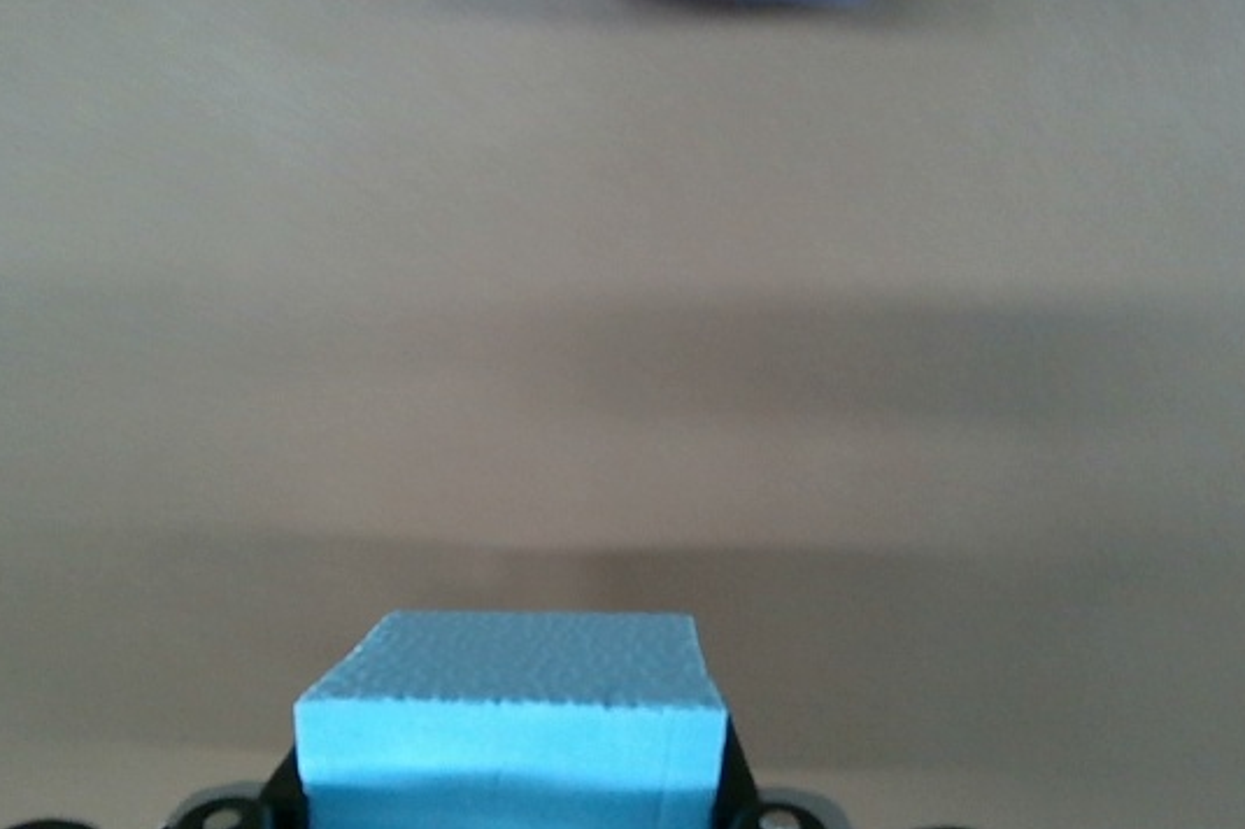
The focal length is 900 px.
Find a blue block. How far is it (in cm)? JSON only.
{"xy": [510, 769], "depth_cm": 12.2}
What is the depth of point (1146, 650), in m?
0.24
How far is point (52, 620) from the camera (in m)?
0.25
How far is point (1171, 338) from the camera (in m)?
0.22
